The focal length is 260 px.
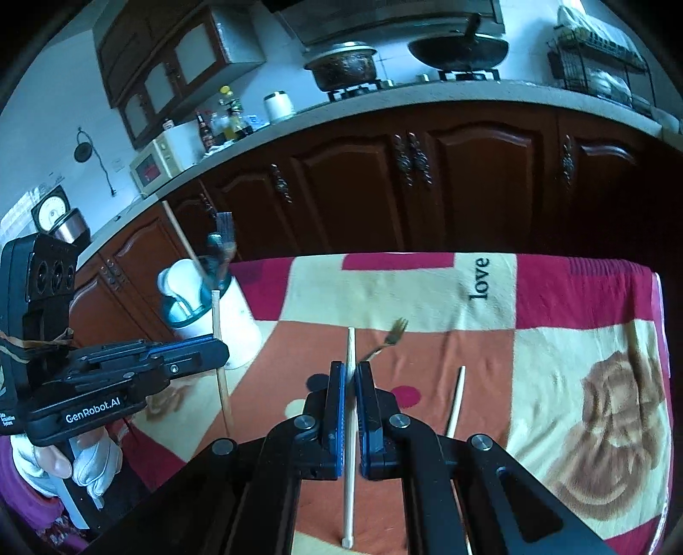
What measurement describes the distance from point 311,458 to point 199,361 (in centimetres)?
10.9

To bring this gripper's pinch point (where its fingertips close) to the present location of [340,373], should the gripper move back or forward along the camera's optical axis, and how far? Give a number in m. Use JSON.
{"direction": "back", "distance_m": 0.020}

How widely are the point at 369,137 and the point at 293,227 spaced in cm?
43.7

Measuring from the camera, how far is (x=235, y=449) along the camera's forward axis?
66mm

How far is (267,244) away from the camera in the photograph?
3.330 ft

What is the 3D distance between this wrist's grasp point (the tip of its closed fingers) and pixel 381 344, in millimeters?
204

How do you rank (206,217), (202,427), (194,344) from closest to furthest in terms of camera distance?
(194,344)
(202,427)
(206,217)

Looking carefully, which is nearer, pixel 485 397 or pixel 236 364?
pixel 485 397

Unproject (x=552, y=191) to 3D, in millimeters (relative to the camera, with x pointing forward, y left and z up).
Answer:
(480, -544, 292)

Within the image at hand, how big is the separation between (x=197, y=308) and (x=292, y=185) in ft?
1.880

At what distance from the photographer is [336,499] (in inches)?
7.91

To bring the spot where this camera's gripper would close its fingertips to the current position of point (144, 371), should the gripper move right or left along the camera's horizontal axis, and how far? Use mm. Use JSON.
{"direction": "left", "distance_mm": 101}

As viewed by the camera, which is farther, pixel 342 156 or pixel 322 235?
pixel 322 235

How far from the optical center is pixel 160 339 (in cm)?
111.8

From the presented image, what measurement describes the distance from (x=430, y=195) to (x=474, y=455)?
709 millimetres

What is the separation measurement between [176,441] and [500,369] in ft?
1.444

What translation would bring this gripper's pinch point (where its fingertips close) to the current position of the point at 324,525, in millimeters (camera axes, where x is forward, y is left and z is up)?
(52, 19, -172)

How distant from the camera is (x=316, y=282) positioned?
406mm

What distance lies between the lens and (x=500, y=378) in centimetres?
24.1

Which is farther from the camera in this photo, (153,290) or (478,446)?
(153,290)

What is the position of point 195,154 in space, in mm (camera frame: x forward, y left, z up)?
(1148, 849, 852)

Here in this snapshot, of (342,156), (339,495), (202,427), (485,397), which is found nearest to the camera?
(339,495)

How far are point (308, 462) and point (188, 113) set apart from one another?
194.6 cm

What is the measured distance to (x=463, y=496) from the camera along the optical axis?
0.180ft

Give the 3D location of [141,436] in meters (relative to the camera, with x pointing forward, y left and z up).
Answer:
(0.306, 0.344, -0.225)

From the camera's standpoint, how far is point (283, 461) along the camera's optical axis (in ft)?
0.203

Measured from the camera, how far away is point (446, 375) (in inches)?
10.58
